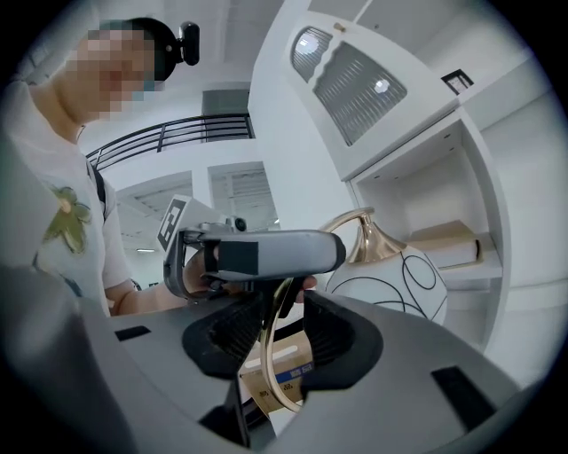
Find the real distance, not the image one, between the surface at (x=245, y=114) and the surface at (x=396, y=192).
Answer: 2.85 meters
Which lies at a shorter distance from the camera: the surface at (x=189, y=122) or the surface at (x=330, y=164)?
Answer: The surface at (x=330, y=164)
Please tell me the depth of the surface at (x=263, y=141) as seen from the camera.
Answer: 1.64 meters
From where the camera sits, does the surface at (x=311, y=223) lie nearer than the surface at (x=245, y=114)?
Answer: Yes
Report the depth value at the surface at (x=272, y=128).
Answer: 1.30 meters
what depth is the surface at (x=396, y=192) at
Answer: 0.36 meters
